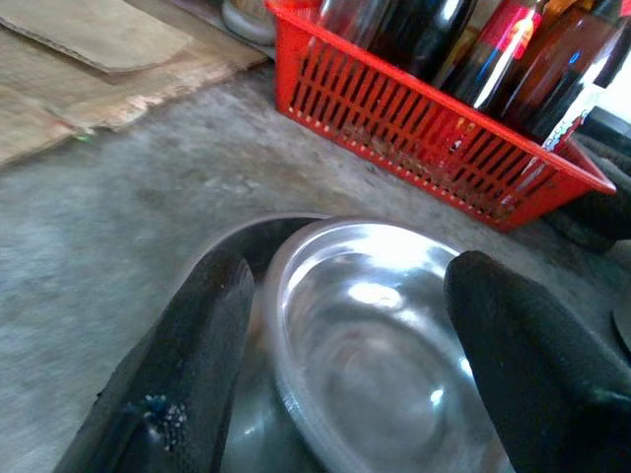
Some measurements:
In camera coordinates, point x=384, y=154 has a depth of 14.0 inches.
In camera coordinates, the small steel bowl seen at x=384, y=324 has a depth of 7.5 inches.
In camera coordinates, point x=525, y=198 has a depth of 13.1 inches.
